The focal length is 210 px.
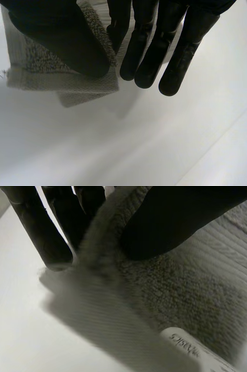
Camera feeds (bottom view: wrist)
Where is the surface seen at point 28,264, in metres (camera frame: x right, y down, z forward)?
(-0.174, -0.026, 0.379)

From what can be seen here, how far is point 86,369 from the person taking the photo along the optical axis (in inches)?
8.72

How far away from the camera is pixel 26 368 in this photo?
267mm

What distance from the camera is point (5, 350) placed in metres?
0.304

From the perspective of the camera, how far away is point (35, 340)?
280 millimetres

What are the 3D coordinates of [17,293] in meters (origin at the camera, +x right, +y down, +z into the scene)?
(-0.180, 0.025, 0.354)

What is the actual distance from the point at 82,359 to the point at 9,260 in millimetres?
303

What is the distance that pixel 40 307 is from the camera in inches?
12.03

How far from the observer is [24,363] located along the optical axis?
0.894 ft

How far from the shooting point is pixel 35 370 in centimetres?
25.8

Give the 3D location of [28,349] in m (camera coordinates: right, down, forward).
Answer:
(-0.125, 0.093, 0.279)

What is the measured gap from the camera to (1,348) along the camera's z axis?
0.311 m

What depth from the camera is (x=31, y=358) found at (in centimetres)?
27.0
